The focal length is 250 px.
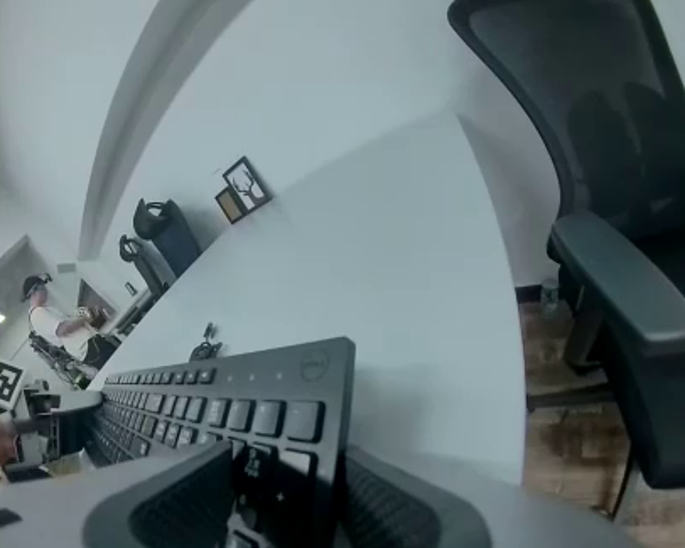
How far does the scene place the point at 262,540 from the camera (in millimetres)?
65

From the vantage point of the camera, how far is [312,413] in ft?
0.297

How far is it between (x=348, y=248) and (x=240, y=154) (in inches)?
34.86

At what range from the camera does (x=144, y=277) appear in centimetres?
150.3

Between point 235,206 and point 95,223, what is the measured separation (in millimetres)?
1518

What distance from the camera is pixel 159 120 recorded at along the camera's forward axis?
882mm

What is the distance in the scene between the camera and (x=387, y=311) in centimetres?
16.2

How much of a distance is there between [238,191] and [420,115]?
73.8cm

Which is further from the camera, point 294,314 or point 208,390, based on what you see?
point 294,314

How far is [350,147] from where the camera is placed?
2.621 ft

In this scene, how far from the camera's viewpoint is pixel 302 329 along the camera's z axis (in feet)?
0.633

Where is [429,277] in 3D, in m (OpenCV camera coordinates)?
(0.057, 0.001, 0.167)

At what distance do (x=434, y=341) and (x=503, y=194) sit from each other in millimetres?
790

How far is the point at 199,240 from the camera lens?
1288 millimetres

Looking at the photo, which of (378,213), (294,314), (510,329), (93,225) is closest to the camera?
(510,329)

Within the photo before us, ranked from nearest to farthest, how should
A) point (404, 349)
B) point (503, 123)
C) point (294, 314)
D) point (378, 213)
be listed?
point (404, 349)
point (294, 314)
point (378, 213)
point (503, 123)

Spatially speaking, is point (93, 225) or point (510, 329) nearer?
point (510, 329)

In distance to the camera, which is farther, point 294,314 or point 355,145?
point 355,145

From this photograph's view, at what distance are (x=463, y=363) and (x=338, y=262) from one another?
16.0cm

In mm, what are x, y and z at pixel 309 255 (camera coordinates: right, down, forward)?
(-38, -22, 301)

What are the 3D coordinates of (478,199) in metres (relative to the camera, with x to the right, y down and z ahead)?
(0.114, -0.064, 0.209)

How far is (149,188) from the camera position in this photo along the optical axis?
1151 millimetres

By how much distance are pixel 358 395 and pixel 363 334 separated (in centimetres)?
4.2
